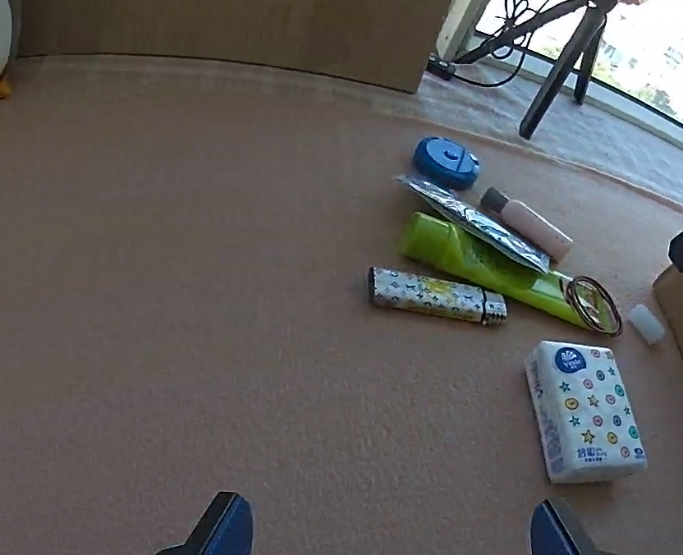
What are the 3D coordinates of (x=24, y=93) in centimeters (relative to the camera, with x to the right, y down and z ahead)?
(-25.2, -15.7, 32.8)

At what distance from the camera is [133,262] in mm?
253

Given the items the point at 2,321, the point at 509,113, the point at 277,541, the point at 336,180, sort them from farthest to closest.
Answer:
1. the point at 509,113
2. the point at 336,180
3. the point at 2,321
4. the point at 277,541

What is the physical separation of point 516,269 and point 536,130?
0.816 feet

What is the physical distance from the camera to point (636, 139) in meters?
0.591

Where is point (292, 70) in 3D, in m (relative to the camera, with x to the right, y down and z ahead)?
(-0.046, -0.186, 0.424)

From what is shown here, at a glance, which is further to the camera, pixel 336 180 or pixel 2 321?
pixel 336 180

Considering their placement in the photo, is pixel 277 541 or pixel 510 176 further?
pixel 510 176

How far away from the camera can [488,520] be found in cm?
21.0

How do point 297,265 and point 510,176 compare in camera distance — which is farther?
point 510,176

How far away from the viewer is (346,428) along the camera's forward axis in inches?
8.82

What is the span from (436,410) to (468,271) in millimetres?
90

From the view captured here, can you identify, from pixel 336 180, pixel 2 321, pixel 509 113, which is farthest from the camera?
pixel 509 113

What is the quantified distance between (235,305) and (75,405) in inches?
3.67

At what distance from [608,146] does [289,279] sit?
0.457m

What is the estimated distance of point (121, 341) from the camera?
22.3cm

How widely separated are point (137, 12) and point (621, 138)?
0.565m

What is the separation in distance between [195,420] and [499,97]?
0.458 metres

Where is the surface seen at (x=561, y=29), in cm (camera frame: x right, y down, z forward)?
(26.9, -33.5, 55.6)

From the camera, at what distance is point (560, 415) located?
0.231 meters

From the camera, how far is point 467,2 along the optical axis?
1.556 ft

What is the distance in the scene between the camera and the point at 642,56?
583 mm

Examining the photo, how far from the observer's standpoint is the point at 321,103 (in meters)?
0.393
